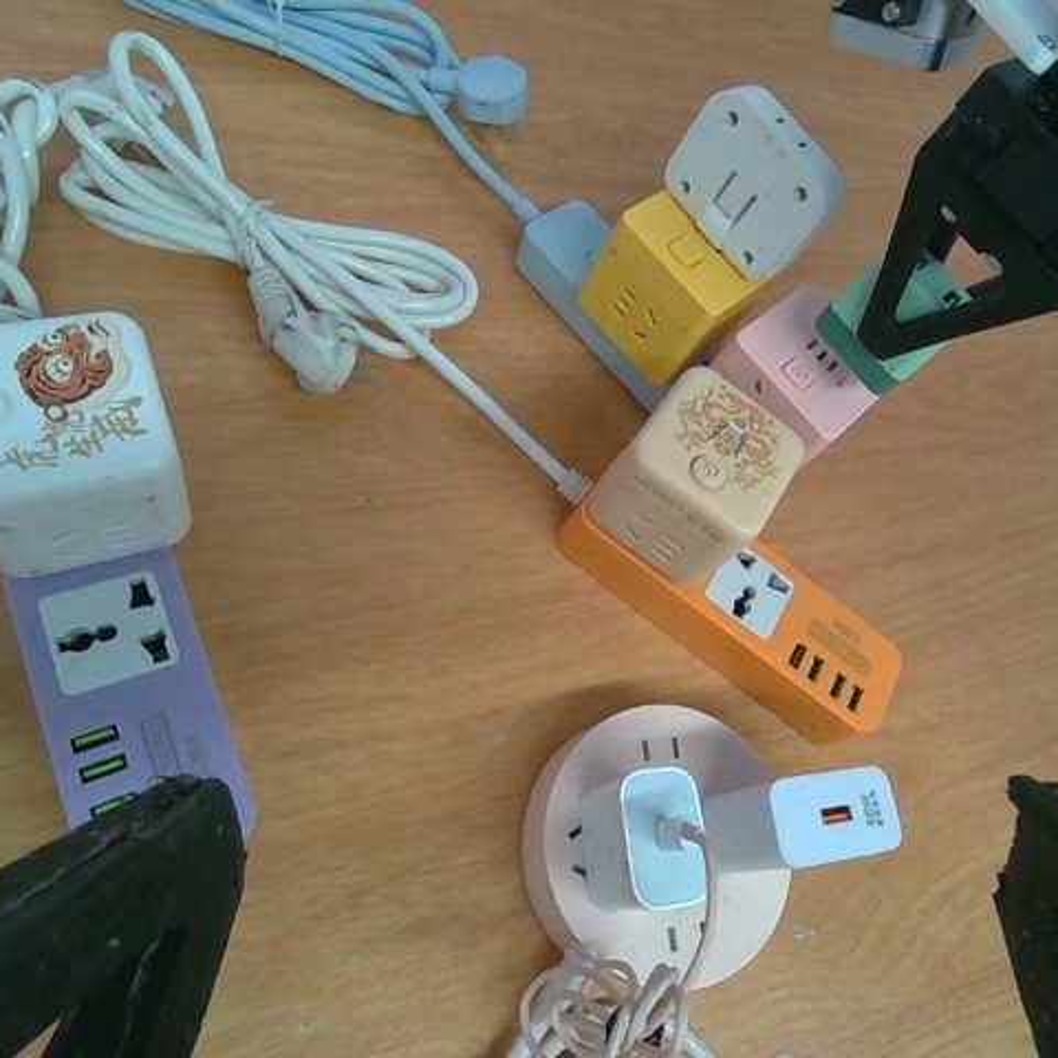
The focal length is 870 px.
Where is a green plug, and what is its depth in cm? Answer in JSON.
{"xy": [933, 287], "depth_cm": 30.8}
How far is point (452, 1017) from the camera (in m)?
0.292
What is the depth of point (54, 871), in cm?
7.1
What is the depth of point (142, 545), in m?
0.276
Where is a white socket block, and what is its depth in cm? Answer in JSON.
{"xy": [56, 457], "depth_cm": 23.1}
